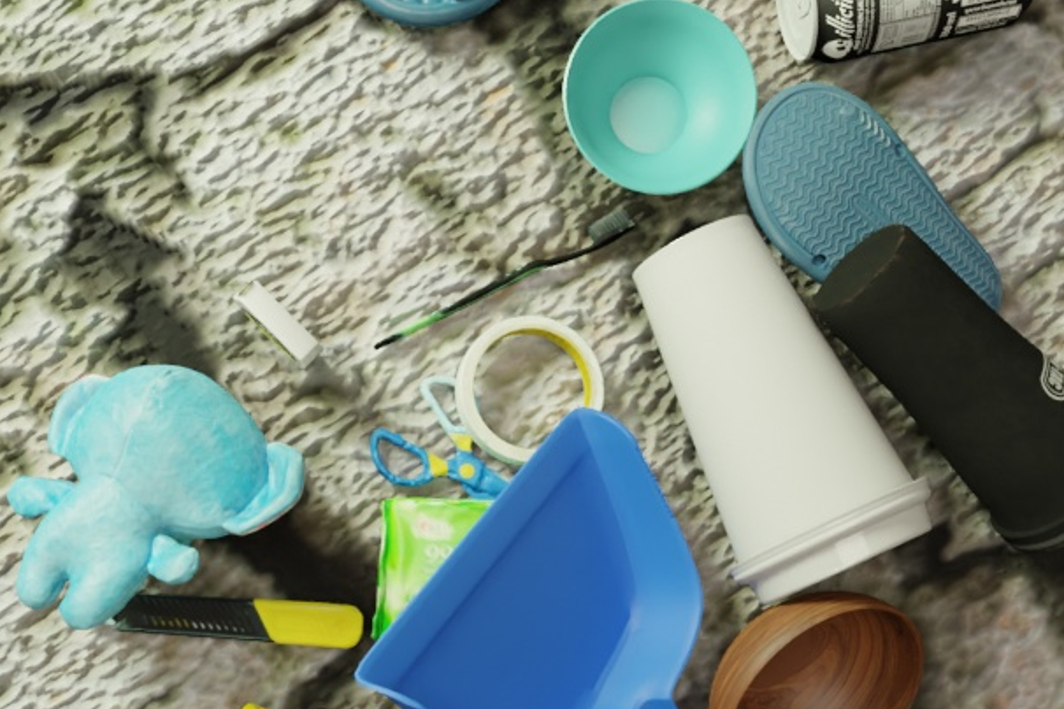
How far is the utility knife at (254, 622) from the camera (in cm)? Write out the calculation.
Opposite edges: (119, 612), (364, 628)
Real size across the view ≈ 15.6 cm
Apparent size = √((364 - 119)² + (628 - 612)²) = 246 px
Focal length ≈ 1610 px
Distance = focal length × real size / apparent size = 1610 × 15.6 / 246 = 102.1 cm
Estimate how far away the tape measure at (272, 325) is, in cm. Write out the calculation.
Opposite edges: (245, 289), (314, 359)
Real size across the view ≈ 6.1 cm
Apparent size = √((314 - 245)² + (359 - 289)²) = 98 px
Distance = focal length × real size / apparent size = 1610 × 6.1 / 98 = 100.2 cm
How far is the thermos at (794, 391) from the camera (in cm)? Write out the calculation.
Opposite edges: (686, 233), (846, 570)
Real size across the view ≈ 23.1 cm
Apparent size = √((846 - 686)² + (570 - 233)²) = 373 px
Distance = focal length × real size / apparent size = 1610 × 23.1 / 373 = 99.7 cm
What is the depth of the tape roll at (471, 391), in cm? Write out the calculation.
Opposite edges: (462, 424), (585, 338)
Real size across the view ≈ 9.5 cm
Apparent size = √((585 - 462)² + (424 - 338)²) = 150 px
Distance = focal length × real size / apparent size = 1610 × 9.5 / 150 = 102.0 cm
